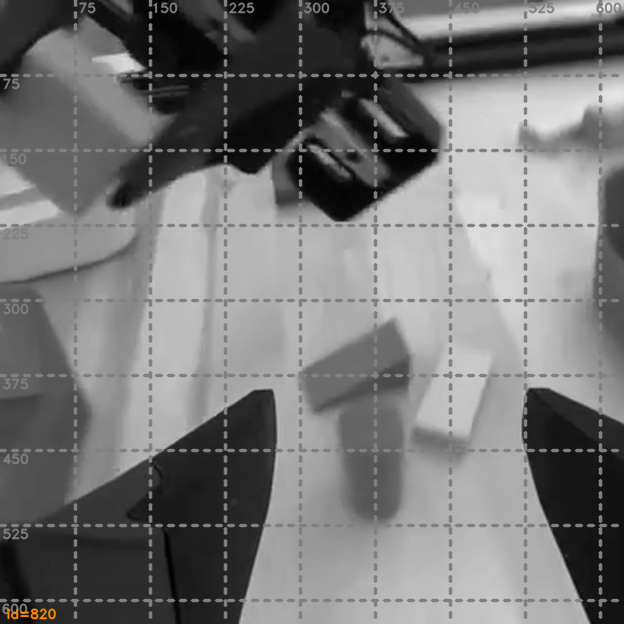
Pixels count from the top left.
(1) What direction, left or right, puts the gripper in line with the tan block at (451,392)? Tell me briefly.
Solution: The answer is right.
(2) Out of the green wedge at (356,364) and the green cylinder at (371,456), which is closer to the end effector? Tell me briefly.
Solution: Closer one's the green cylinder.
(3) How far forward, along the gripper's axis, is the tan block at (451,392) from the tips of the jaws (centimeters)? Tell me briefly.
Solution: 17.0 centimetres forward.
